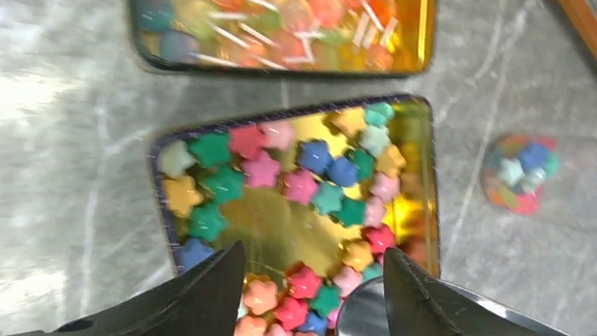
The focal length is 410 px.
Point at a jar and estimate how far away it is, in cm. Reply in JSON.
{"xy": [582, 183], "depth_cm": 31.9}
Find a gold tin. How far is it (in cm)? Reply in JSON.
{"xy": [281, 232], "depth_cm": 27.8}
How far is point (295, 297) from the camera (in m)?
0.286
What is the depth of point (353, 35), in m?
0.263
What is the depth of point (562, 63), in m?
0.395
